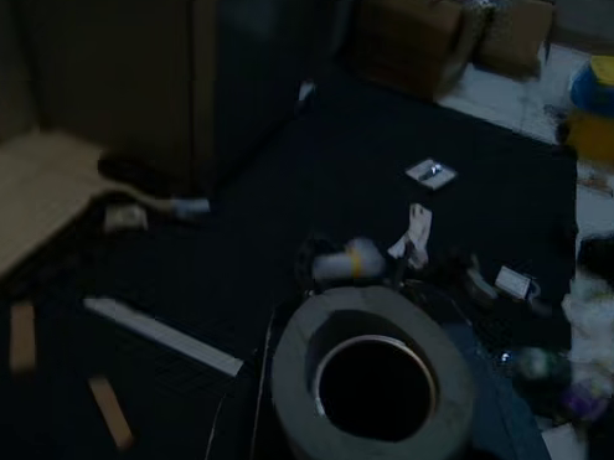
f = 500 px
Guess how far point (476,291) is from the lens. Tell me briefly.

Roughly 118.7 cm from the viewpoint.

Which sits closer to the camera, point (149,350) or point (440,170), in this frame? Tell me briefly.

Pretty sure it's point (149,350).

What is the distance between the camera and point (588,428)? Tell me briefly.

I'd say 99.7 cm.

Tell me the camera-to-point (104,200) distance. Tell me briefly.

Depth: 125.4 cm.

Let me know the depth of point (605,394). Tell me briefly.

104.5 cm or so.

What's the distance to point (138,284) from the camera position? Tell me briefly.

108.4 cm from the camera.

